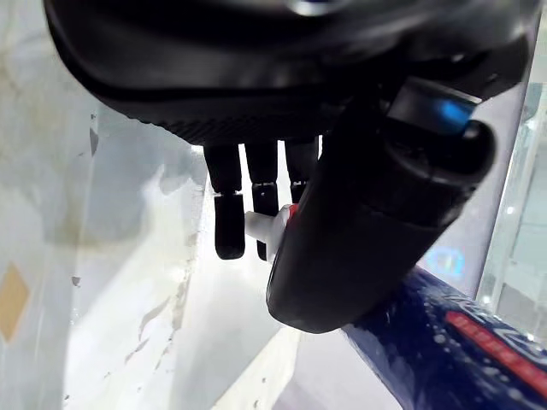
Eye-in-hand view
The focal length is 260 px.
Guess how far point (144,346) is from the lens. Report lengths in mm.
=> 198 mm
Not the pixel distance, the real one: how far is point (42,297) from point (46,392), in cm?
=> 5.7 cm
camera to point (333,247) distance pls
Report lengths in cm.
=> 6.0 cm
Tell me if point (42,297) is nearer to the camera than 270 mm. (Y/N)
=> Y
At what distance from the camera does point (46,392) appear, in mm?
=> 134 mm
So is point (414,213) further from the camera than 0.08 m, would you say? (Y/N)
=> N
